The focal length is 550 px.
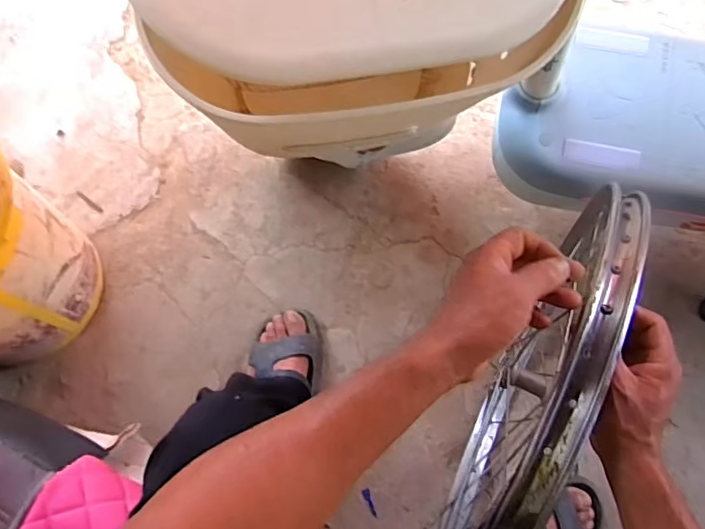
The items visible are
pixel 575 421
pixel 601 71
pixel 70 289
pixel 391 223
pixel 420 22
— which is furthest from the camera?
pixel 391 223

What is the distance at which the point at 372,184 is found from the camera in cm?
101.9

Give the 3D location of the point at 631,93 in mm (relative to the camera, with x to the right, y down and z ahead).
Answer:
(385, -236, 725)

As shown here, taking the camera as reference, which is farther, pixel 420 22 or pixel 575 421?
pixel 575 421

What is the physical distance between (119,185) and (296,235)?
1.128 feet

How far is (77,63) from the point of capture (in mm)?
1121

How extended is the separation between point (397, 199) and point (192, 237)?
0.376 metres

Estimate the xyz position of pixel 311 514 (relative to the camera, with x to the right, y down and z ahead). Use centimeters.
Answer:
(-2.6, 16.7, 37.0)

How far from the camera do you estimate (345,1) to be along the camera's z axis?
33.2 centimetres

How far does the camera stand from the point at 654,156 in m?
0.709

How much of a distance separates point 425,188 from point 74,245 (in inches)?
23.51

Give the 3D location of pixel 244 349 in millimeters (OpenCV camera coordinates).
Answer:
(-178, 142, 935)

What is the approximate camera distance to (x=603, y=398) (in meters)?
0.415

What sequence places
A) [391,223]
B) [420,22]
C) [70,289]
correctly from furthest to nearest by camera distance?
[391,223], [70,289], [420,22]

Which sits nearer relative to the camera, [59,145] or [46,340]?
[46,340]

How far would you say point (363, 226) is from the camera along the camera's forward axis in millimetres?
996

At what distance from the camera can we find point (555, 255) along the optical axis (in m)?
0.420

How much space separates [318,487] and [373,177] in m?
0.726

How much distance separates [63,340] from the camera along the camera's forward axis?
0.917 m

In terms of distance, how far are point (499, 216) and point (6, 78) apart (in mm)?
991

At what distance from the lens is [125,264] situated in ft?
3.273

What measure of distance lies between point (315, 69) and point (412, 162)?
2.318ft

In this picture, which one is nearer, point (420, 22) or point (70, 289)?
point (420, 22)
